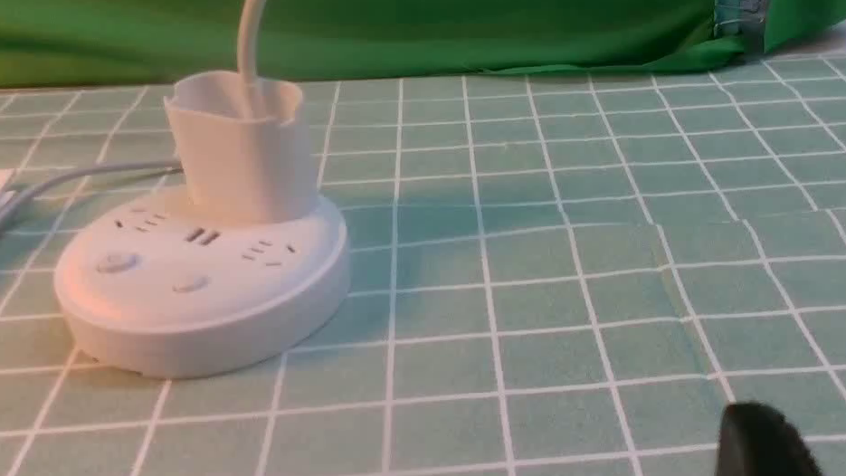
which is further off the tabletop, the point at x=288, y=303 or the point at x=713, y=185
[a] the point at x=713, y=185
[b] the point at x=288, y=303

b

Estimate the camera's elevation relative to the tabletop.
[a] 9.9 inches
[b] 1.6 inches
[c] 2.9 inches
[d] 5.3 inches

a

